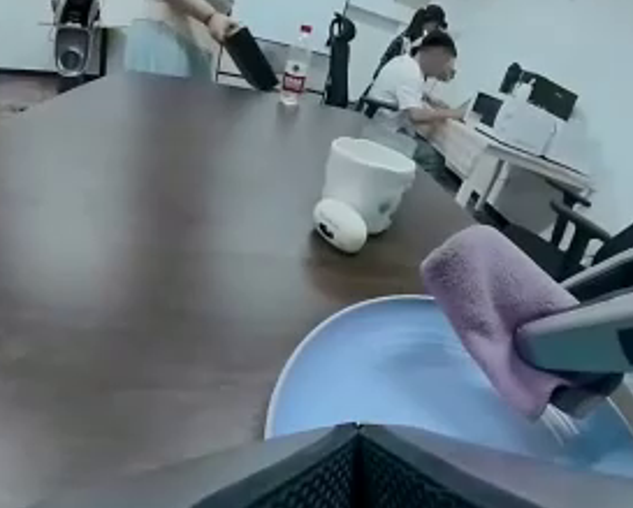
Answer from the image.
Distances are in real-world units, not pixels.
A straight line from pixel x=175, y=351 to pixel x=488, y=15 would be 4768 millimeters long.
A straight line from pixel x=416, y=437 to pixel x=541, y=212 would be 3034 millimeters long.
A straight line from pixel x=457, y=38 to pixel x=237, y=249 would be 4971 millimeters long.
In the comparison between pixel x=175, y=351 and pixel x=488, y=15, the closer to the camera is pixel x=175, y=351.
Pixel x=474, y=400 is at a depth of 223 millimeters.
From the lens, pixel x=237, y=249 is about 325 millimeters away.
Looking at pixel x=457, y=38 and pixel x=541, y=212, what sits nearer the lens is pixel x=541, y=212.
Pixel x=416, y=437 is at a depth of 95 millimeters.
